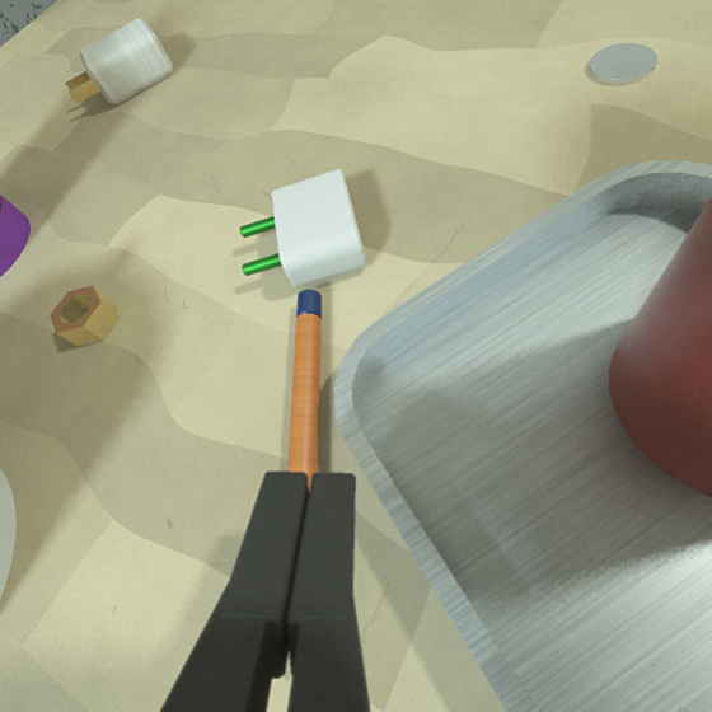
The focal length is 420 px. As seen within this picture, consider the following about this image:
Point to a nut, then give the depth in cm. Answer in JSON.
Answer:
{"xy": [90, 323], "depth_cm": 15.6}

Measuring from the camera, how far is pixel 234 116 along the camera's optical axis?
21.4 cm

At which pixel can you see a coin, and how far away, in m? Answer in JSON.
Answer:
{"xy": [622, 64], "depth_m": 0.165}

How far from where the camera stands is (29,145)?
9.83 inches

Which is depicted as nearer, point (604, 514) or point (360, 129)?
point (604, 514)

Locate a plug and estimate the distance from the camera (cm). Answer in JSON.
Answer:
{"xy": [310, 230], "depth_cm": 14.0}

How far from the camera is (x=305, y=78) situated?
216mm

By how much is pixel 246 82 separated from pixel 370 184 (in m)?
0.118

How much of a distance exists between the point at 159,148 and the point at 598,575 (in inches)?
9.83

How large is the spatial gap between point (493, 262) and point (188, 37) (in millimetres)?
271

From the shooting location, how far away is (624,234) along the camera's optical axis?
0.129 metres

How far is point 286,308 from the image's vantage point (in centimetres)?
14.9

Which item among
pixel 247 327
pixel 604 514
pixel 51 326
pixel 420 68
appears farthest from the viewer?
pixel 420 68

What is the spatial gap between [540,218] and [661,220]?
0.039 m

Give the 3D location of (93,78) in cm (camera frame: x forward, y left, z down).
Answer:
(23.2, 14.4, -15.2)

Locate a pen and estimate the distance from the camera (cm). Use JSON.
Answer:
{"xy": [305, 385], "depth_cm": 12.4}

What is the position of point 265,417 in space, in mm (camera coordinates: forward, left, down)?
(131, 28, 19)

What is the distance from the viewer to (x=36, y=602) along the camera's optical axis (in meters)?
0.121

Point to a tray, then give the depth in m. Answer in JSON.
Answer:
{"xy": [544, 457], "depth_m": 0.105}

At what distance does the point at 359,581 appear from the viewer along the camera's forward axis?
0.104 metres

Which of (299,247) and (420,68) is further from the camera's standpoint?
(420,68)

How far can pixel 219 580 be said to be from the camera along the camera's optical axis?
0.112 metres
